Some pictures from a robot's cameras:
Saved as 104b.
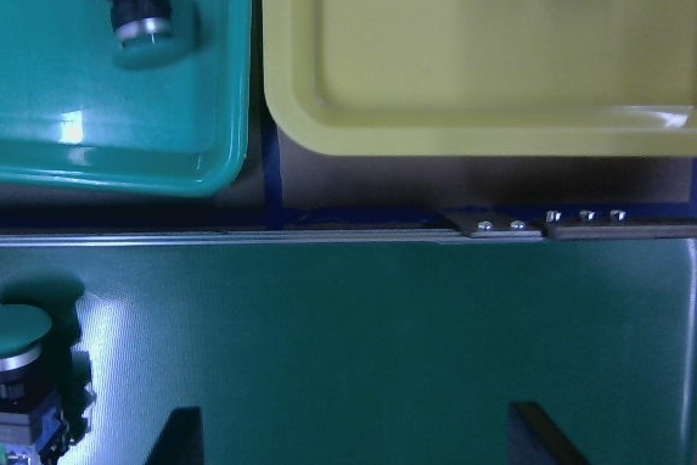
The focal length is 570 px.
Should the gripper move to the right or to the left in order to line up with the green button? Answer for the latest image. left
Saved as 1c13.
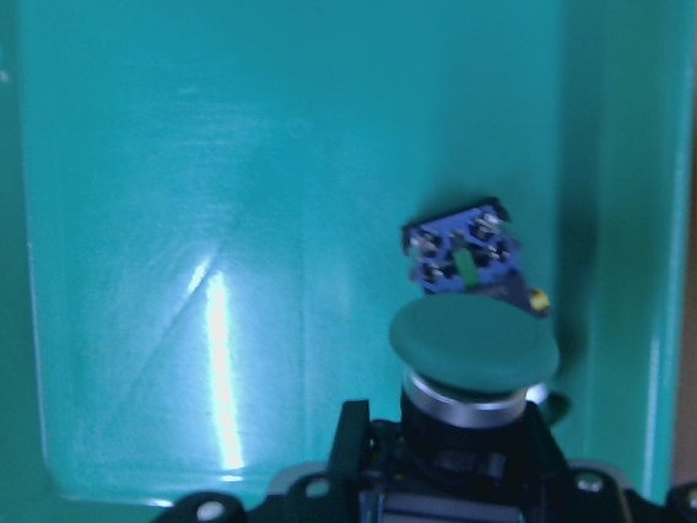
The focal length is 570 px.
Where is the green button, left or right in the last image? right
